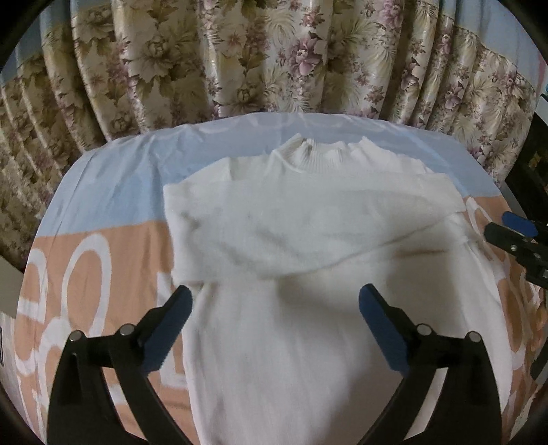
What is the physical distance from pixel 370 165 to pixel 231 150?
20.7cm

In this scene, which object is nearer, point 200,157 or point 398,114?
point 200,157

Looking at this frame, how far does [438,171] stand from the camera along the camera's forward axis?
0.296 meters

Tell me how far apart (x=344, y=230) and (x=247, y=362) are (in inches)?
6.10

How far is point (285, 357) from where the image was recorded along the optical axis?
0.141 meters

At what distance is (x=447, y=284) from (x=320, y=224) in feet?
0.553

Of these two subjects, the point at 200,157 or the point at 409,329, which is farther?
the point at 200,157

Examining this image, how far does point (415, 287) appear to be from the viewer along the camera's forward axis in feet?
0.569

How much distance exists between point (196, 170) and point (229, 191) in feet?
0.242

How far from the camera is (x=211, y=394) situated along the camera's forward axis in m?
0.118

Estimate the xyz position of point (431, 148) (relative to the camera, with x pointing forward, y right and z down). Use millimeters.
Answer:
(332, 332, -161)

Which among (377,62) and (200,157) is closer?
(200,157)

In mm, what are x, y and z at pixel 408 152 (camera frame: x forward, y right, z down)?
(322, 254, -137)

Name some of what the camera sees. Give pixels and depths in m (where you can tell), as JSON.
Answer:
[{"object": "band", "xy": [308, 219]}, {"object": "floral curtain", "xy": [274, 55], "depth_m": 0.435}, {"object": "white knit sweater", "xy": [281, 335], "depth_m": 0.152}]

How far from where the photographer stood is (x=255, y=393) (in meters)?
0.122

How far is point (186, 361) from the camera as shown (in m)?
0.132

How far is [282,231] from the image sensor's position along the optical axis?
0.645 feet

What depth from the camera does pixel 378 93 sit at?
1.486 ft
